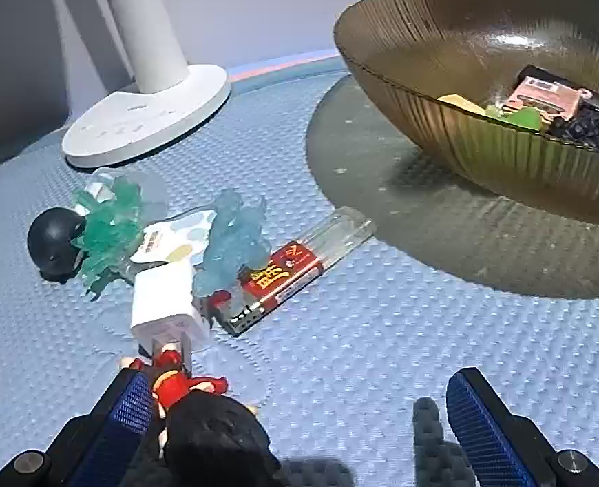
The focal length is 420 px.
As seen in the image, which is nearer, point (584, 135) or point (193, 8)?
point (584, 135)

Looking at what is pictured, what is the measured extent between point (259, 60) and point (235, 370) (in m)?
0.342

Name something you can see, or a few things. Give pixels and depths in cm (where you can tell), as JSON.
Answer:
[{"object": "amber ribbed glass bowl", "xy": [559, 101]}, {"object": "white charger plug", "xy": [166, 304], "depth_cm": 15.3}, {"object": "small figurine", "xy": [215, 432], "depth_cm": 11.2}, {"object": "red-labelled lighter", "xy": [291, 269], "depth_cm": 17.5}, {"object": "black round helmet-like toy", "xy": [57, 237], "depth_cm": 19.8}, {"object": "blue padded table", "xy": [429, 357], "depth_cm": 14.5}]

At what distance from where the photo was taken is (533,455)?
6.8 cm

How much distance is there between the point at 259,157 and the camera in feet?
0.851

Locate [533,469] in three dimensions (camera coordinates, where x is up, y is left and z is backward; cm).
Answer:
(-4.3, -4.5, -6.4)

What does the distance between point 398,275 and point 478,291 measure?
1.34 inches

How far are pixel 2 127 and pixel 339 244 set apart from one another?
0.507m

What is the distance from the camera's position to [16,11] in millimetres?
344

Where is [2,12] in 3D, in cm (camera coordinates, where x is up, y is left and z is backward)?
(26.6, 33.4, -34.0)

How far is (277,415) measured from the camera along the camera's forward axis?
14.1 centimetres

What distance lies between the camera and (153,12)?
30.6cm

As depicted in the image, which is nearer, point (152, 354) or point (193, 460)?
point (193, 460)

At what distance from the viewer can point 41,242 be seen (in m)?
0.197

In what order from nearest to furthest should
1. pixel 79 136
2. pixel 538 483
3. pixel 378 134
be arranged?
1. pixel 538 483
2. pixel 378 134
3. pixel 79 136

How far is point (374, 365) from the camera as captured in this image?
0.484ft

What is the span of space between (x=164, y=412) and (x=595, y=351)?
0.158m

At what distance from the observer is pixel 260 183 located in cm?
24.0
